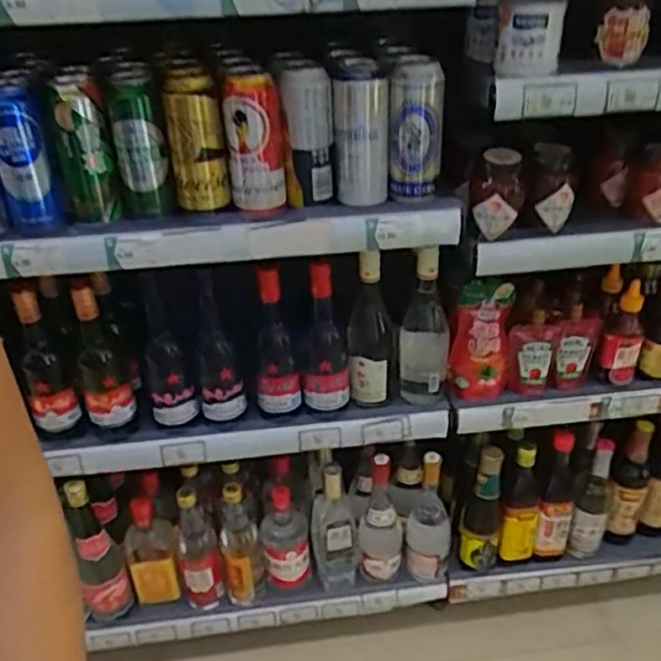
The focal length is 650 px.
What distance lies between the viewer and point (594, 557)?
119.1cm

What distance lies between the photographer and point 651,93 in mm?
774

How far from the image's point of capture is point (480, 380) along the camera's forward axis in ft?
3.286

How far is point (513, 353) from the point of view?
1.007 meters

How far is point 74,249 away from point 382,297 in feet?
1.359

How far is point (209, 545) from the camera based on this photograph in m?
1.064

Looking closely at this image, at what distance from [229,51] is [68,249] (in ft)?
1.040

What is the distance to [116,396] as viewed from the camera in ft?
3.049

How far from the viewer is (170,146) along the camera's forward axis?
2.458 ft

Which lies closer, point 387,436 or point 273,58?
point 273,58

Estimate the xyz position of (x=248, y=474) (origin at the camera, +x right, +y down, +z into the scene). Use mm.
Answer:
(-146, 257, 1163)

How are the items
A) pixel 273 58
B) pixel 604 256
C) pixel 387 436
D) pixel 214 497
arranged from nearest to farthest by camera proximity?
pixel 273 58
pixel 604 256
pixel 387 436
pixel 214 497

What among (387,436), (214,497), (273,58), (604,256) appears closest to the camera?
(273,58)

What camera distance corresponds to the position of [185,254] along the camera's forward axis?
789 millimetres

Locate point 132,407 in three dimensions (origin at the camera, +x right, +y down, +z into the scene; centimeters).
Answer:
(-28.7, 11.2, 94.9)

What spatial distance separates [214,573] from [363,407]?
0.384m

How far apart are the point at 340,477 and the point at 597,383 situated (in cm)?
43.5

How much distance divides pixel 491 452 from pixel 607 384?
0.213m

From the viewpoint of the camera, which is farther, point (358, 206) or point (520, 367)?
point (520, 367)

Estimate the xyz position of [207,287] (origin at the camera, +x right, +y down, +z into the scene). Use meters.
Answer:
(-0.166, -0.058, 0.881)

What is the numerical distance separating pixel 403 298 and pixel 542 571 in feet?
1.932

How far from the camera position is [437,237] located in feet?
2.691

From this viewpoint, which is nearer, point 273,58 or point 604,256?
point 273,58
